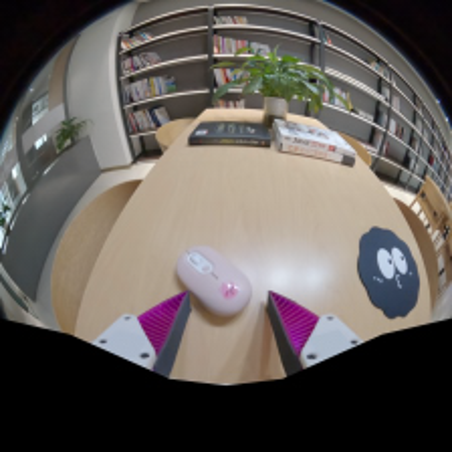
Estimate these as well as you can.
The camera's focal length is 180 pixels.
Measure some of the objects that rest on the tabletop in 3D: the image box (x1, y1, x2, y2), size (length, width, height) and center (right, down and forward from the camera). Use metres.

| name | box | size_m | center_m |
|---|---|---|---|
| pink computer mouse | [178, 246, 252, 317] | [0.097, 0.055, 0.035] | [-0.016, 0.064, 0.199] |

